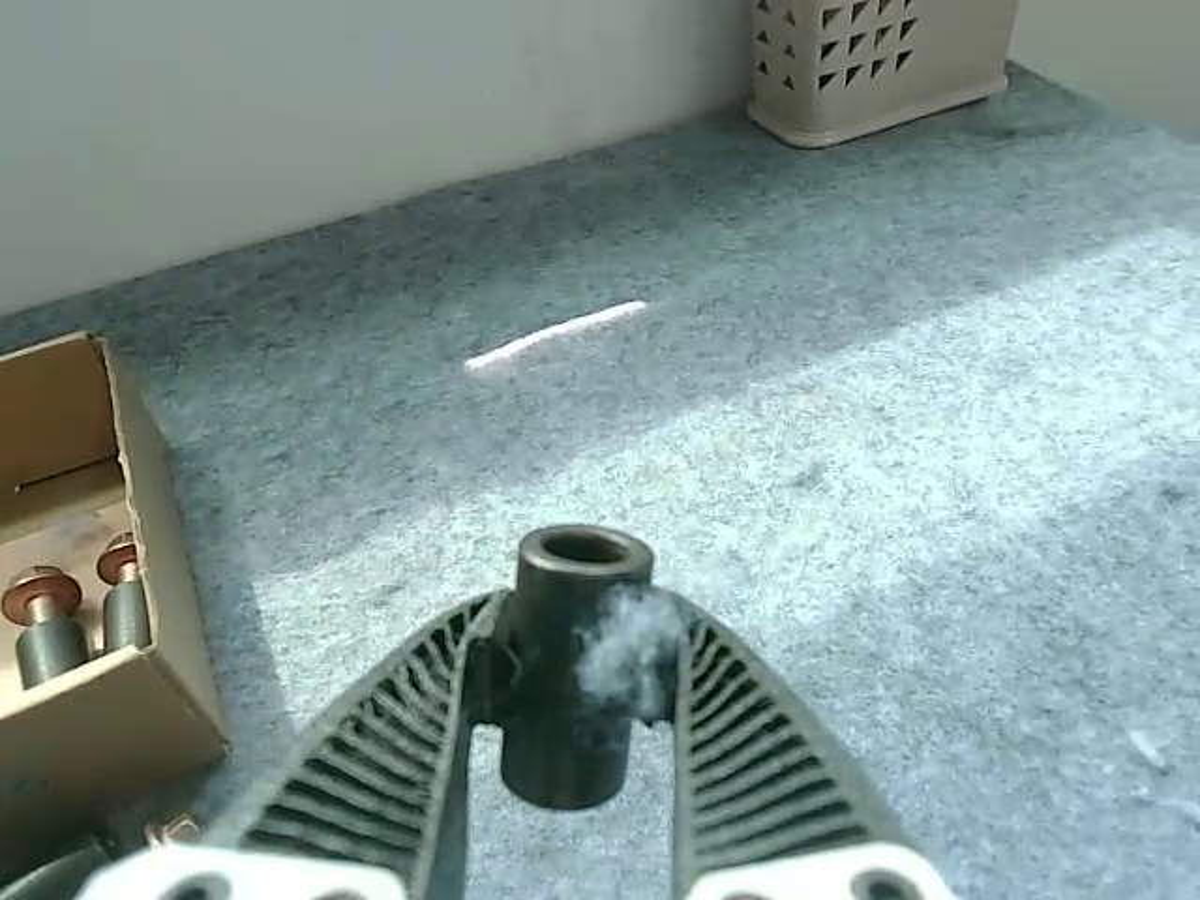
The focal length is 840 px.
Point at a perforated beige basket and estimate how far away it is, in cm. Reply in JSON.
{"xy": [882, 59], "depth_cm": 43.7}
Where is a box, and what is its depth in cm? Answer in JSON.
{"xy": [74, 544], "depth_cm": 29.0}
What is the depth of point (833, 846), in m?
0.079
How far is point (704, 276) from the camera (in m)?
0.379
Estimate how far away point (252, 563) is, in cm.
28.0
